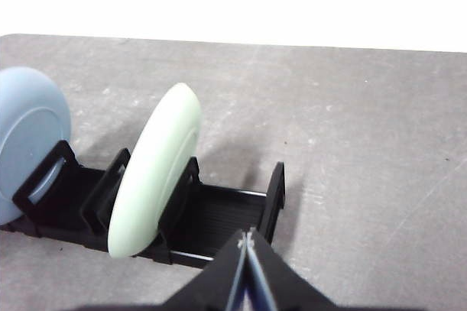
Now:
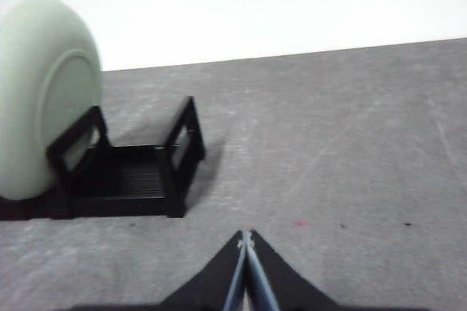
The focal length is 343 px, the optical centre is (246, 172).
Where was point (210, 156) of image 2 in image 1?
[289, 205]
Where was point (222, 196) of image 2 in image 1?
[301, 266]
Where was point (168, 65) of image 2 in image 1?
[244, 43]
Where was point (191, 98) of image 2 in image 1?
[282, 165]
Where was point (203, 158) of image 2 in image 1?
[283, 208]
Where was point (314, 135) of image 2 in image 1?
[394, 197]
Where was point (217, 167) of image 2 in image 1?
[296, 223]
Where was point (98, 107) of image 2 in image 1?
[194, 158]
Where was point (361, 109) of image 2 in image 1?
[448, 166]
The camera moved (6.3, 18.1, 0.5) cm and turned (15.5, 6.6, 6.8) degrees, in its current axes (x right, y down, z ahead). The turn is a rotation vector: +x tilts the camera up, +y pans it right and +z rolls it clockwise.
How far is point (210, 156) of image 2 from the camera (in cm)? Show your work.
Match in image 1: (289, 205)
Lens distortion: small
With the camera's turn undone = (289, 205) rotated by (-15.5, -6.6, -6.8) degrees = (260, 299)
Shift in y = 299 - 156 = 143 px
Pixels from centre = 299 - 172 = 127 px
Depth = (focal length · move down - pixels from centre · move ahead) / shift = (343 · 18.1 - 127 · 0.5) / 143 = (6208.3 - 63.5) / 143 = 6144.8 / 143 = 43.0 cm
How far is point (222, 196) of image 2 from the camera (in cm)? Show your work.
Match in image 1: (301, 266)
Lens distortion: small
With the camera's turn undone = (301, 266) rotated by (-15.5, -6.6, -6.8) degrees = (283, 368)
Shift in y = 368 - 196 = 172 px
Pixels from centre = 368 - 172 = 196 px
Depth = (focal length · move down - pixels from centre · move ahead) / shift = (343 · 18.1 - 196 · 0.5) / 172 = (6208.3 - 98) / 172 = 6110.3 / 172 = 35.5 cm
